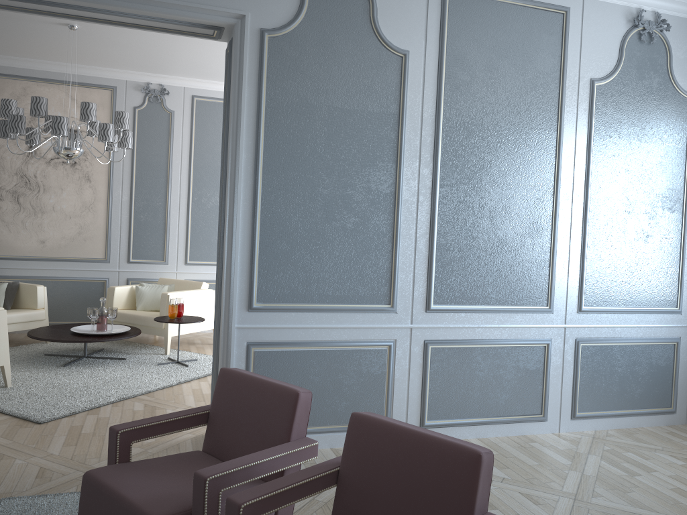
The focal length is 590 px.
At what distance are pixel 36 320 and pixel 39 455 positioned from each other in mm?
2816

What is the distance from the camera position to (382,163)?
10.6 feet

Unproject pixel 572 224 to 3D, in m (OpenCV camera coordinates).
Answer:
(1.40, -0.14, 3.64)

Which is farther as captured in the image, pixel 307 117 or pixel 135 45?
pixel 135 45

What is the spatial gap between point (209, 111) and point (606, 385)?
15.7 ft

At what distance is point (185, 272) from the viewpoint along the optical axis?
6.48 metres

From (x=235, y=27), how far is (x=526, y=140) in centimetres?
177

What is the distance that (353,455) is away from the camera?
1.74 metres

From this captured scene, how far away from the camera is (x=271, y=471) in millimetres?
1835

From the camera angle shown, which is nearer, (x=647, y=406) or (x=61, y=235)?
(x=647, y=406)

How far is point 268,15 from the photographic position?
3.03 meters

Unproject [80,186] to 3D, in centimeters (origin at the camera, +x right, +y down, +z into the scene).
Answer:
(-272, -63, 613)

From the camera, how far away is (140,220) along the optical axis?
6324mm

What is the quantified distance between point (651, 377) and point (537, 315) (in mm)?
986

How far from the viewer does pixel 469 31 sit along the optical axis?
11.1 feet

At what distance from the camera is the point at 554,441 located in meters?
3.50

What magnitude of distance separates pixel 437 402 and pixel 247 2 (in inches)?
94.0

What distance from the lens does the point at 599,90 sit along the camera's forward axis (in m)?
3.66

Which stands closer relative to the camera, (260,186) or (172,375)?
(260,186)

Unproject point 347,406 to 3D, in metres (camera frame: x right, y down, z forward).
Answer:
(0.02, 0.86, 3.23)

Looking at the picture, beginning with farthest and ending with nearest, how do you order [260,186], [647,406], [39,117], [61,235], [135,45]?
[61,235] → [135,45] → [39,117] → [647,406] → [260,186]

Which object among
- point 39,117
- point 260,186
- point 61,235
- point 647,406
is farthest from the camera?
point 61,235

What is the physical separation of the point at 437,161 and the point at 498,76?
2.08ft
